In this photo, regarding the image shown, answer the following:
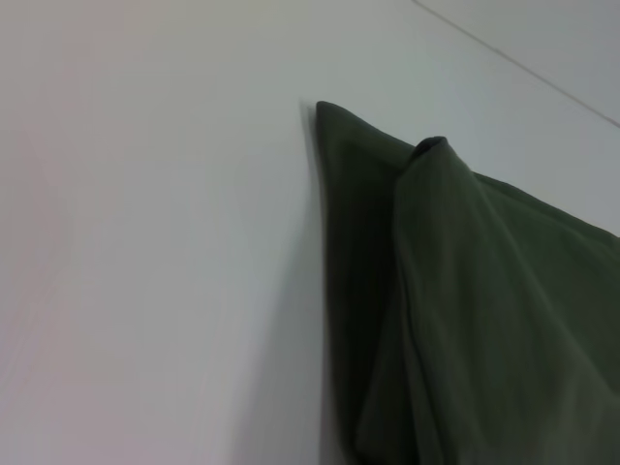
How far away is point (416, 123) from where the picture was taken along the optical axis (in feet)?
1.126

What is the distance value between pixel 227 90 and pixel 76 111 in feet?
0.238

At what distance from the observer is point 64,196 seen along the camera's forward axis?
200mm

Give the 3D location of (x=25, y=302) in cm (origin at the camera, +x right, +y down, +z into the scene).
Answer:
(-8.3, 2.0, 17.7)

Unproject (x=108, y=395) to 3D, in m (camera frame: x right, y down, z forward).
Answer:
(-0.058, 0.048, 0.178)

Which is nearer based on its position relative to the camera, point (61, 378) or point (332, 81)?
point (61, 378)

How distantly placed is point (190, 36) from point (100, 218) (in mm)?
111

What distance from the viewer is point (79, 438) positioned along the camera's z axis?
168 mm

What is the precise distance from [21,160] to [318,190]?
125 millimetres

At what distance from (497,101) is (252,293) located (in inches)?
10.69

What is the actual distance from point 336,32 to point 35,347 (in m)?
0.246

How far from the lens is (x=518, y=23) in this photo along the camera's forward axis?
1.633ft

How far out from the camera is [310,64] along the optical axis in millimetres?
314

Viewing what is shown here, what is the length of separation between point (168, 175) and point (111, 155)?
0.85 inches

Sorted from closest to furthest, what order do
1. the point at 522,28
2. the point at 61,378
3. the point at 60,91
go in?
the point at 61,378 < the point at 60,91 < the point at 522,28

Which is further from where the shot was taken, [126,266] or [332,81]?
[332,81]

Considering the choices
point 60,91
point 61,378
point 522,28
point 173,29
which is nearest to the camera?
point 61,378

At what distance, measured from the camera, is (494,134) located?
15.32 inches

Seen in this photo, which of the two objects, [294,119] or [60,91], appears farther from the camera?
[294,119]

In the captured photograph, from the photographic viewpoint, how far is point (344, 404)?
225 mm

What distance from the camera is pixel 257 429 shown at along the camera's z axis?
20.0 centimetres

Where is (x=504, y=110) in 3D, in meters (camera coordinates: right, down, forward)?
(0.140, -0.087, 0.413)

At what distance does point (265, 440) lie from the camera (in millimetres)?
200
